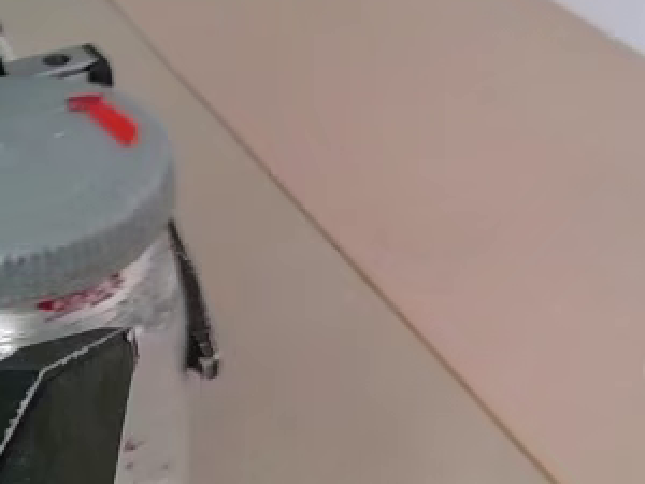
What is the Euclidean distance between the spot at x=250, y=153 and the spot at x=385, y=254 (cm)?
11.3

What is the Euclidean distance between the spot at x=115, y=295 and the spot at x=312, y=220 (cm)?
35.2

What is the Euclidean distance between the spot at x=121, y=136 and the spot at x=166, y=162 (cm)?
0.8

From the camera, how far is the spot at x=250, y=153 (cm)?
52.0

